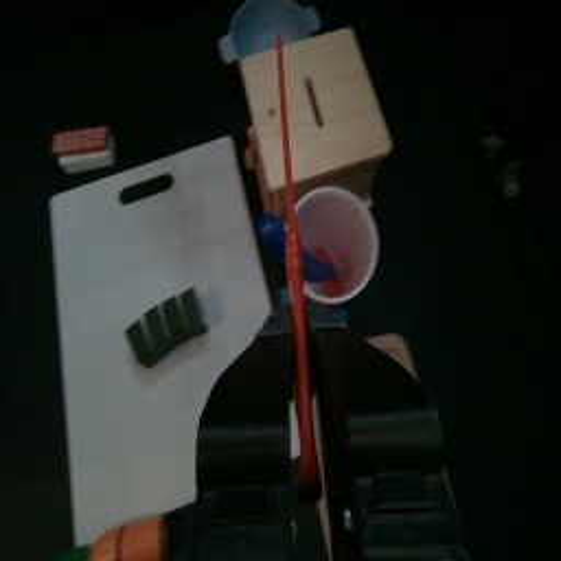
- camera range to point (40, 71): 0.569 m
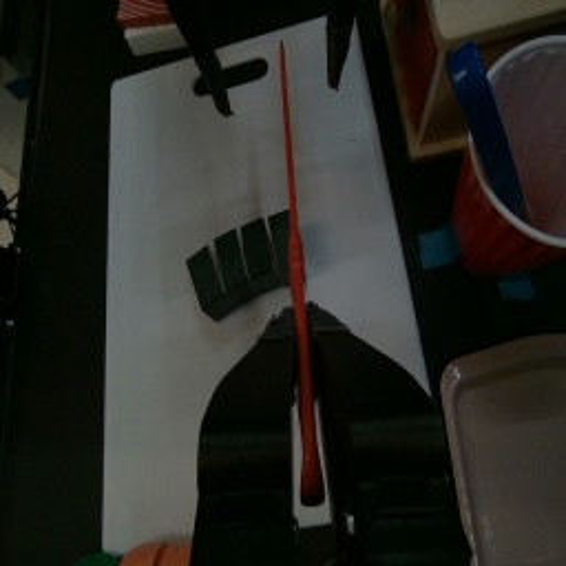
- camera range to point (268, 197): 0.339 m
